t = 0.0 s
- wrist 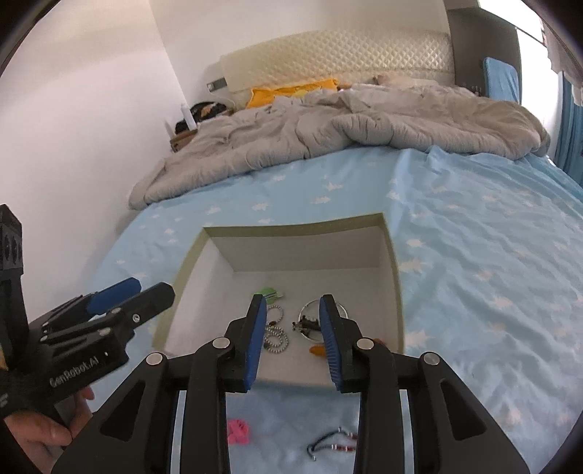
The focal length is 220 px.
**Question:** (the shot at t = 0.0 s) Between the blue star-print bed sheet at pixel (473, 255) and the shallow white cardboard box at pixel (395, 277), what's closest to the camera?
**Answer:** The shallow white cardboard box.

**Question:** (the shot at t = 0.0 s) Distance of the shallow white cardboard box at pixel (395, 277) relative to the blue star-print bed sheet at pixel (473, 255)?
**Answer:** 8.4 in.

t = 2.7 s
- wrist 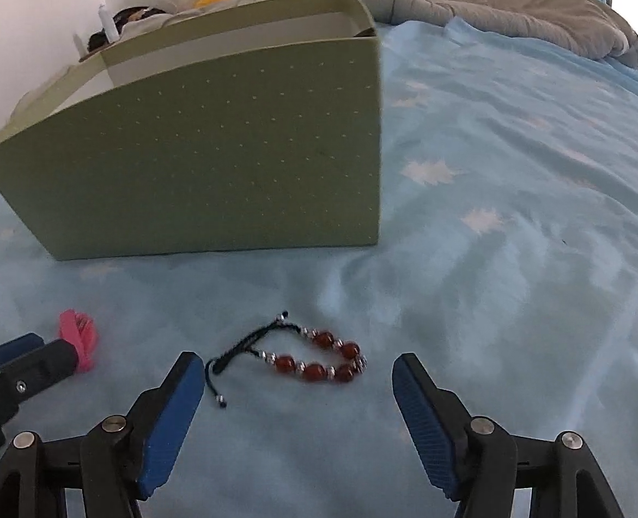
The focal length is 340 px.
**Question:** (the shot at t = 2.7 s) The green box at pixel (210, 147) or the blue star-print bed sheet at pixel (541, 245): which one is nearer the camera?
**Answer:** The green box.

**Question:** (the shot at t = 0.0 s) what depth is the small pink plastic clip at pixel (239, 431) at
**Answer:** 7.2 in.

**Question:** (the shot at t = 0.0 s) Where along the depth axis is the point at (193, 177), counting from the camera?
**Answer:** 24.3 in.

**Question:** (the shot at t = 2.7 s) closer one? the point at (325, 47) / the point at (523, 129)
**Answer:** The point at (325, 47).

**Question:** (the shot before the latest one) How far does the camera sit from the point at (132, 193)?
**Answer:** 26.5 in.

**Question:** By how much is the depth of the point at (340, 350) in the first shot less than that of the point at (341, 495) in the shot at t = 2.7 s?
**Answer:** 0.8 in.

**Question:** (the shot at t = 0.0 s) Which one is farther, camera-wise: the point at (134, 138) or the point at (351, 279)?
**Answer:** The point at (134, 138).

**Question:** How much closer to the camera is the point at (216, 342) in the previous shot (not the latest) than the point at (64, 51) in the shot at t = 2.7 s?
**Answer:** 36.4 in.

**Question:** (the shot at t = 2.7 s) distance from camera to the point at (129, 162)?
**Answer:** 5.1 in.

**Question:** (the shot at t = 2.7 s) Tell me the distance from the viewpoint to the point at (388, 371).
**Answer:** 5.1 in.

